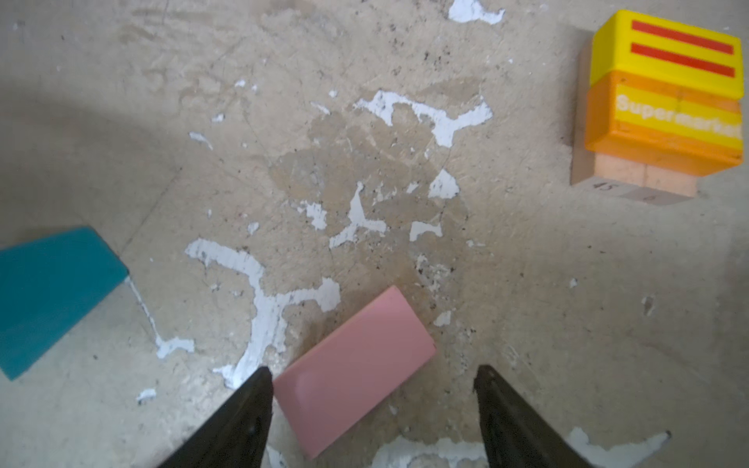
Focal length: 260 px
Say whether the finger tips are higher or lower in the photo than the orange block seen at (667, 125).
Lower

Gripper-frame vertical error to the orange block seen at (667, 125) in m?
0.076 m up

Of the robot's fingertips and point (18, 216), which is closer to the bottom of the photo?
The robot's fingertips

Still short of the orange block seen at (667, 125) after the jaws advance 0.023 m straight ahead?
Yes

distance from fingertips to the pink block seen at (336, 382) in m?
0.015 m

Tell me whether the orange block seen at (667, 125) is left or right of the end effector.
Right

